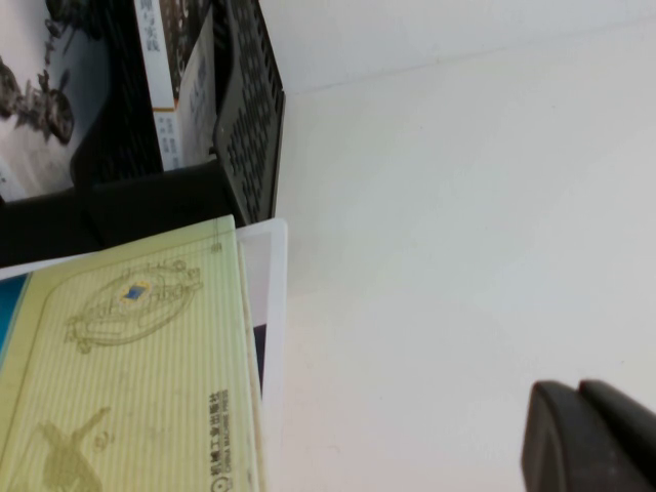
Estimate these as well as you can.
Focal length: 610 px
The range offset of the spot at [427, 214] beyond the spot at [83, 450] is 0.176m.
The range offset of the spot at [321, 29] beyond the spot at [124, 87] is 0.103m.
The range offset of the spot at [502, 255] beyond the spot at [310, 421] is 0.058m.
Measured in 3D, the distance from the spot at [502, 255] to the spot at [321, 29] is 0.312m.
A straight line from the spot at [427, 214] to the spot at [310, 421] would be 0.174m long.
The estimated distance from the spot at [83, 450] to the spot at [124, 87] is 0.313m.
